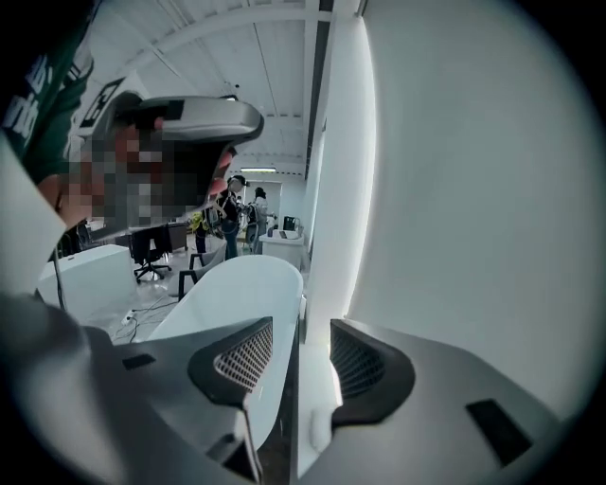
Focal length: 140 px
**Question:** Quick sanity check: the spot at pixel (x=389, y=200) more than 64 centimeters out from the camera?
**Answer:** No.

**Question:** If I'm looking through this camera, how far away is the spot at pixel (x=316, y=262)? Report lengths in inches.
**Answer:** 22.2 inches.

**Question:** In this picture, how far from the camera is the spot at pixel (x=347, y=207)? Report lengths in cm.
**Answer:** 51.1 centimeters.

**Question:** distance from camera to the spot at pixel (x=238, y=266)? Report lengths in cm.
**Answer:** 102.4 centimeters.

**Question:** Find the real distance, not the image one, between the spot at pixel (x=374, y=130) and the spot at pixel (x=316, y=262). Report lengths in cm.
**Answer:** 57.1 centimeters.

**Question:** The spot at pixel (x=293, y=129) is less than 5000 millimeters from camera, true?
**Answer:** Yes.

